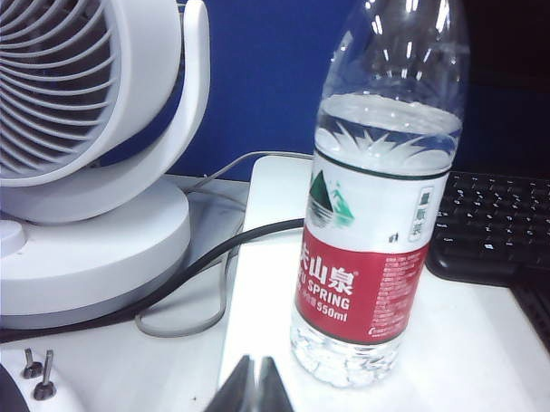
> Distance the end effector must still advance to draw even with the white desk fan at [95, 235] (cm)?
The axial distance from the jaws to the white desk fan at [95, 235] is 19.8 cm.
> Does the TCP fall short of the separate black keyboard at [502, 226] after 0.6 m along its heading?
No
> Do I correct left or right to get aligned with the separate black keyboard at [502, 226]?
Relative to the gripper, the separate black keyboard at [502, 226] is on the right.
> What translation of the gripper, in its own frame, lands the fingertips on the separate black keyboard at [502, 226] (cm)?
The fingertips will meet the separate black keyboard at [502, 226] after a gripper-frame move of 18.2 cm right, 11.5 cm down and 23.4 cm forward.
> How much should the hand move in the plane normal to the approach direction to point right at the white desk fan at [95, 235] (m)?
Aligning the claw with the white desk fan at [95, 235] in the tool frame takes 0.148 m left and 0.102 m down.
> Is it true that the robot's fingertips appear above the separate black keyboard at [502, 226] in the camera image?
No.
